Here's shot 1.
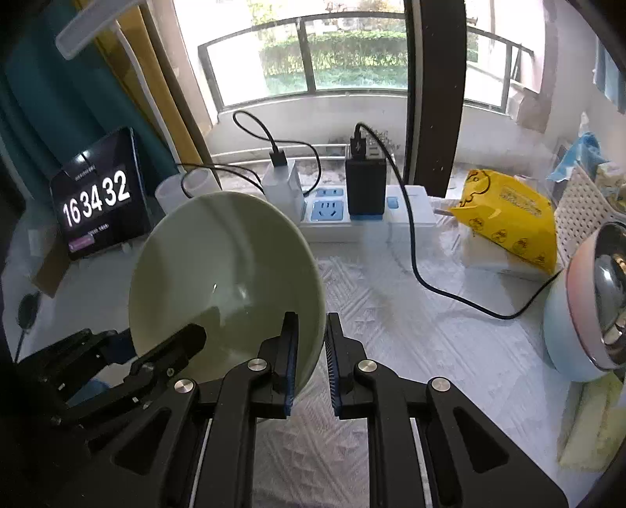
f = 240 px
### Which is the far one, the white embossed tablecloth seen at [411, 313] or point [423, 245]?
point [423, 245]

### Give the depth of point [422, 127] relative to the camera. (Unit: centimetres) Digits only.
28.5

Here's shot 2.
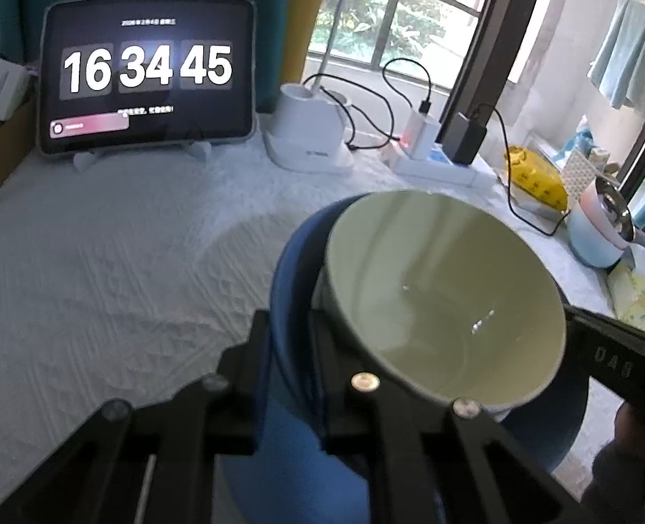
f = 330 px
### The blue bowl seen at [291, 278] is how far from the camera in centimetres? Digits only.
12.7

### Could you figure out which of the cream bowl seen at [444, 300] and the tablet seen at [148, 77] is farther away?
tablet

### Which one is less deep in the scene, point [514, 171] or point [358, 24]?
point [514, 171]

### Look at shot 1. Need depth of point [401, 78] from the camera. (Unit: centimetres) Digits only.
124.7

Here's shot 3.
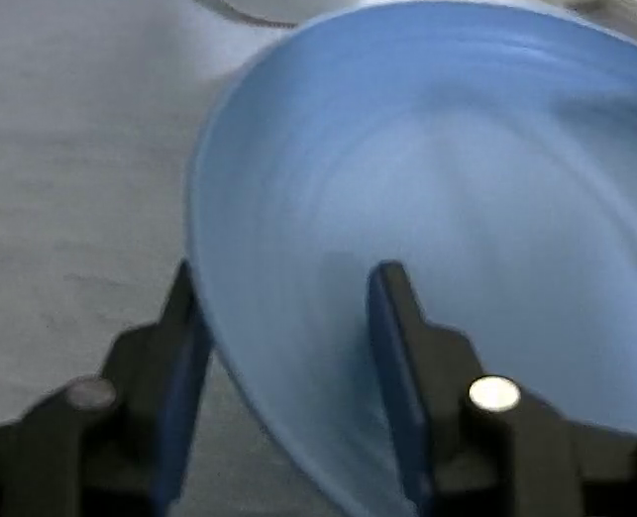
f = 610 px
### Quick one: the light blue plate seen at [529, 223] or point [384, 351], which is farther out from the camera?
light blue plate seen at [529, 223]

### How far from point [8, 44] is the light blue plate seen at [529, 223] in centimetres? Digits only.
24.1

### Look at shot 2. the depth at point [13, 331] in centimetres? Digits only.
14.4

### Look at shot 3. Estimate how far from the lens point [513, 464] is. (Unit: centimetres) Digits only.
7.3

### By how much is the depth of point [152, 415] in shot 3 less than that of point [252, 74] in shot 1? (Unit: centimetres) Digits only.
128.8

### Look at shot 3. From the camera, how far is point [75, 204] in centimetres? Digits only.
20.5

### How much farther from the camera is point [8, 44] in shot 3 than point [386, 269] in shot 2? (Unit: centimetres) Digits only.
7.1

